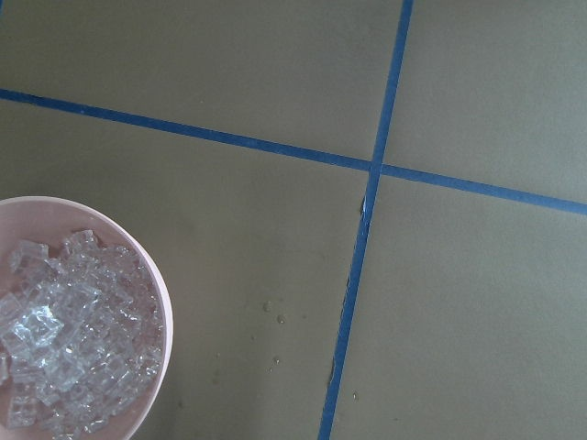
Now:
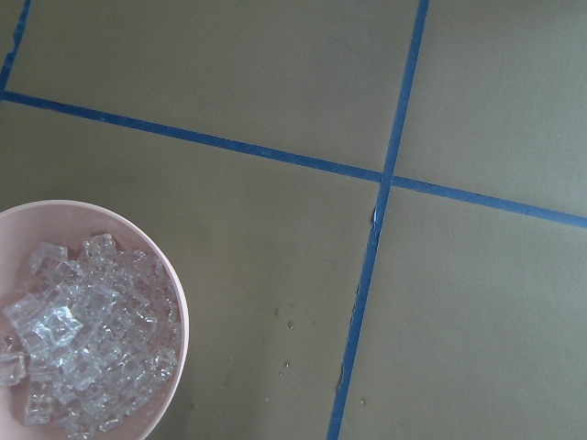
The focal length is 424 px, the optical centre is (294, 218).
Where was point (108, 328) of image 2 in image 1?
[91, 327]
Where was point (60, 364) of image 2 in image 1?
[42, 364]
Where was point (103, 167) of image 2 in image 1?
[83, 161]
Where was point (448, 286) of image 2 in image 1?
[440, 276]
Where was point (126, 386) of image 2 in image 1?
[110, 386]
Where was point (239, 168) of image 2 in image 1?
[224, 159]
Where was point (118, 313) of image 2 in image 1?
[101, 311]
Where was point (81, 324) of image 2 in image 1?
[61, 324]
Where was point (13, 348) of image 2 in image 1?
out of view
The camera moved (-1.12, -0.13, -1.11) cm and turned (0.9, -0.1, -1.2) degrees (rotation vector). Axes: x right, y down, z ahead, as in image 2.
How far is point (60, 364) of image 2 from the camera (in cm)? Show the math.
In image 1: (42, 364)
Lens distortion: small
Corrected for the turn = (42, 364) rotated by (-0.9, 0.1, 1.2) degrees = (39, 366)
Disparity in x = 39 − 60 = -21 px
Pixels from centre = 39 − 294 = -255 px
Depth = (focal length × move right − pixels from centre × move ahead) ÷ disparity = (424 × (-1.12) − (-255) × (-1.11)) ÷ (-21) = (-474.88 − 283.05) ÷ (-21) = -757.93 ÷ (-21) = 36.1 cm
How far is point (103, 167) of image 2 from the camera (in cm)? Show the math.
In image 1: (83, 161)
Lens distortion: small
Corrected for the turn = (83, 161) rotated by (-0.9, 0.1, 1.2) degrees = (86, 163)
Disparity in x = 86 − 103 = -17 px
Pixels from centre = 86 − 294 = -208 px
Depth = (focal length × move right − pixels from centre × move ahead) ÷ disparity = (424 × (-1.12) − (-208) × (-1.11)) ÷ (-17) = (-474.88 − 230.88) ÷ (-17) = -705.76 ÷ (-17) = 41.5 cm
